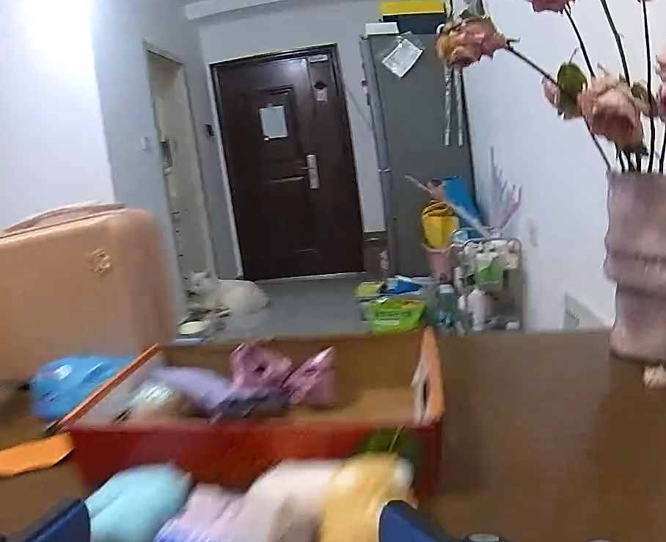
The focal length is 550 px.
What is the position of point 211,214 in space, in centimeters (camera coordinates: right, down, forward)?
(-100.7, -49.5, 454.1)

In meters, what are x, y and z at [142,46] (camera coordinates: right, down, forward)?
(-1.208, -1.588, 3.366)

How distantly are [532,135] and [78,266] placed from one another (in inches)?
64.21

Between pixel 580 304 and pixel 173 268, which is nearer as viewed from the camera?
pixel 580 304

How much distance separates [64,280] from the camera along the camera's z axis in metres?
0.673

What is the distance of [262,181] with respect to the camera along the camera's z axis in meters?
4.891

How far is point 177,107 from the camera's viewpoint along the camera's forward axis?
161.07 inches

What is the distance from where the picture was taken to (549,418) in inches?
19.91

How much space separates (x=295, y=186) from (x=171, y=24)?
1.801 metres

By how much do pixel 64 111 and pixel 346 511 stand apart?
2.995 m

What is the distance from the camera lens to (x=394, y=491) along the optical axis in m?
0.328

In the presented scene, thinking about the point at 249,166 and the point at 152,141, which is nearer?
the point at 152,141

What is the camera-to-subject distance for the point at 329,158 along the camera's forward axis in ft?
15.817

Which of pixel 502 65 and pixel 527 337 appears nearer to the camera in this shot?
pixel 527 337

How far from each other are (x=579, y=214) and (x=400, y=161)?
1.743 metres

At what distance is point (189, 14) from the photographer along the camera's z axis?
14.372 feet

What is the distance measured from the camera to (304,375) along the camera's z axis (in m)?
0.568

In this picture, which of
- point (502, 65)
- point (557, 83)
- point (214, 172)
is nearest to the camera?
point (557, 83)

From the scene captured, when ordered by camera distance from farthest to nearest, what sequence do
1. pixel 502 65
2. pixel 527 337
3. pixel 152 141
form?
pixel 152 141 > pixel 502 65 > pixel 527 337

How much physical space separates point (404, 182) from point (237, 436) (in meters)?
2.841

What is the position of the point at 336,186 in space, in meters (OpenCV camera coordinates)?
(0.043, -0.758, 4.857)

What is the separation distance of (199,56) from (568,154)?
3.970m

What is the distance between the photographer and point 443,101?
300.6 cm
